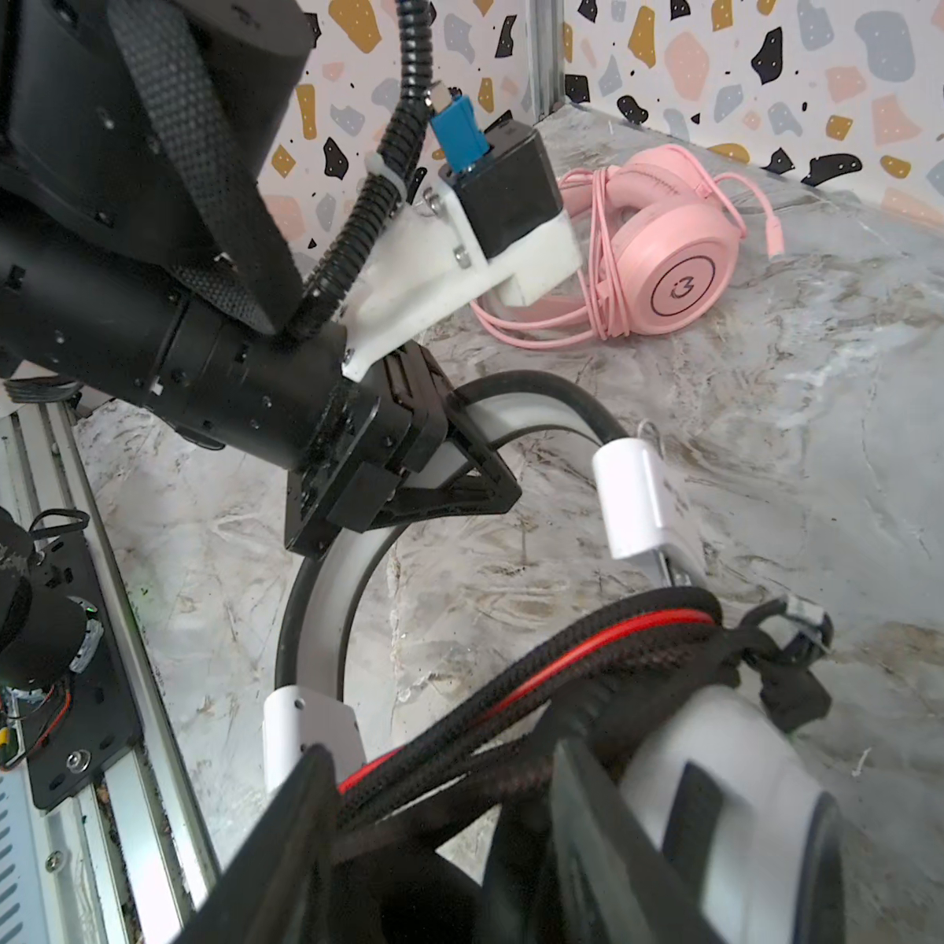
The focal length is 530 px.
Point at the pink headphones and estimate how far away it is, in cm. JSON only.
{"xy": [658, 270], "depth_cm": 38.9}
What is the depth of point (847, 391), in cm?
39.1
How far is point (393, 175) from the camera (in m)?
0.160
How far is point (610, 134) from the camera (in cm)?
64.4
